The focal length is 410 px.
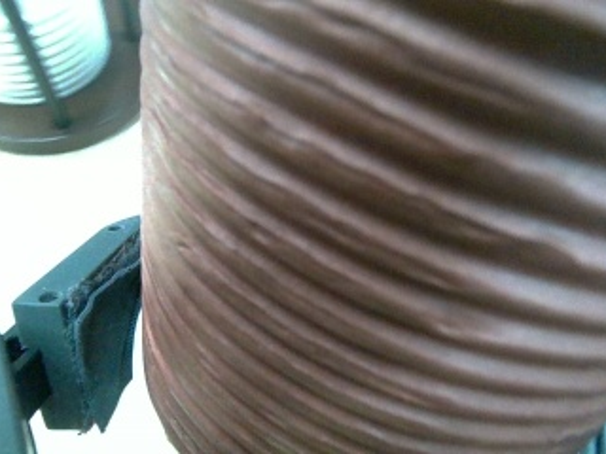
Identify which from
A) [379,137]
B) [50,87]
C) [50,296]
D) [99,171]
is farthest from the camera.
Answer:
[99,171]

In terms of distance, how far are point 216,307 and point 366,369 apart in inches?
0.80

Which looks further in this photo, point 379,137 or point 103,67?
point 103,67

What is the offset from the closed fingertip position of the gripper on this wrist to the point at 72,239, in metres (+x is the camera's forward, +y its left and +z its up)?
(0.069, 0.113, 0.001)

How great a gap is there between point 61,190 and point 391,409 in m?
0.189

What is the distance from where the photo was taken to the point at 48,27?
161 millimetres

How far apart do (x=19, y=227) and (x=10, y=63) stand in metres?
0.069

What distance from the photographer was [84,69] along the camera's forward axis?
0.629 ft

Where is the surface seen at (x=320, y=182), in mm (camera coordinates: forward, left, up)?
(43, -2, 5)

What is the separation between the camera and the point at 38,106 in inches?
7.42

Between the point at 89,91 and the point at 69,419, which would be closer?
the point at 69,419

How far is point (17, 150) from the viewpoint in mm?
188

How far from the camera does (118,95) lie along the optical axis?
0.203 meters

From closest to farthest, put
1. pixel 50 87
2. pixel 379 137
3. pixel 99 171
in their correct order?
pixel 379 137 → pixel 50 87 → pixel 99 171

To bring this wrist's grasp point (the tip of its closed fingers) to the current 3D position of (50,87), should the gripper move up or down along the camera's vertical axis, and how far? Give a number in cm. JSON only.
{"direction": "up", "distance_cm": 6.4}

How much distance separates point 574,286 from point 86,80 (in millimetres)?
217

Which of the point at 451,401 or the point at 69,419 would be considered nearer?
the point at 451,401

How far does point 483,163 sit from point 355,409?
0.033 m

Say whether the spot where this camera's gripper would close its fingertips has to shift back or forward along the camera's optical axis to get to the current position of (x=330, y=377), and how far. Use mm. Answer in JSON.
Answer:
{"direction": "back", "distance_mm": 62}

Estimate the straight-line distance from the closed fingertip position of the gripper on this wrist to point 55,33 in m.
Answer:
0.151

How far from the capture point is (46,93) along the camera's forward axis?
0.167 m

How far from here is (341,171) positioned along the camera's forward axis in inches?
1.68

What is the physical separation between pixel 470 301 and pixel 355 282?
1.3 cm

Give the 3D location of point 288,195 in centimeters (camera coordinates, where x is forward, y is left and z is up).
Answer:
(4.5, 0.2, 0.3)

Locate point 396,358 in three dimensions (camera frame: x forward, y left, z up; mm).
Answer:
(48, -11, -15)

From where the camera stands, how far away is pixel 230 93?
0.044m

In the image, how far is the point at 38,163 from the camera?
191 mm
